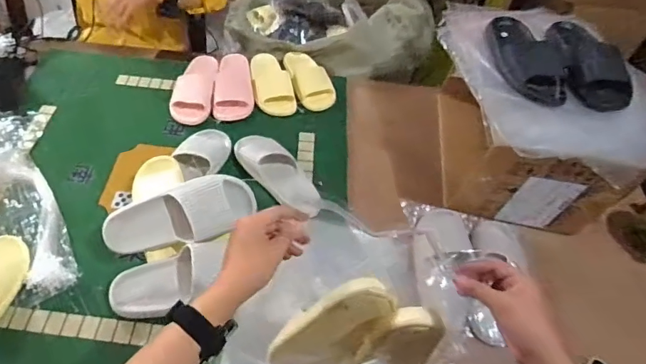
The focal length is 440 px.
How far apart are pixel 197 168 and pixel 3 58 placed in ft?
2.02

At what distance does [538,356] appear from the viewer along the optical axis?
476 mm

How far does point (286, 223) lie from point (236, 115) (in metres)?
0.60

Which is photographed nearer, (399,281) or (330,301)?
(330,301)

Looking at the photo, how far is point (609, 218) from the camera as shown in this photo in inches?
39.09

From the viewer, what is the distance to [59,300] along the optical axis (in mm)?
720

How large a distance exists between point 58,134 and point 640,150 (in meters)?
1.39

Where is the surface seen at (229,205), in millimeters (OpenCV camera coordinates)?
(-179, 43, 799)

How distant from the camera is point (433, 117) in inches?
46.51

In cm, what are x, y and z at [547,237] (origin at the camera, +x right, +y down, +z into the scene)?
(47.2, 11.7, 100.7)

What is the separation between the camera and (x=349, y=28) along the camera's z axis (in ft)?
4.09

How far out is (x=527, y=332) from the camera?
19.06 inches

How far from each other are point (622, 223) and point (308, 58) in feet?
2.54

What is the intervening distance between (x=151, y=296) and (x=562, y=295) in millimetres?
910

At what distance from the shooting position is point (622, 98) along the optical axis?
0.87m

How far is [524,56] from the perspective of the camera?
0.91 metres

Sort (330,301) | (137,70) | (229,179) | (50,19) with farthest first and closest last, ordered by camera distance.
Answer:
(50,19) → (137,70) → (229,179) → (330,301)

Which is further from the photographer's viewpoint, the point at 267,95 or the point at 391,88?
the point at 391,88

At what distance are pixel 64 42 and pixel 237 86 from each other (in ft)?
1.78

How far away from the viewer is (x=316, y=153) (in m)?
1.02

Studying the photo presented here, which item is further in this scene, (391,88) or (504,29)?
(391,88)

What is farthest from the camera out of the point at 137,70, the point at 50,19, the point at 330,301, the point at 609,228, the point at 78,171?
the point at 50,19

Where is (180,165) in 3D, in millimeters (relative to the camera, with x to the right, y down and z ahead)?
(-302, -34, 883)
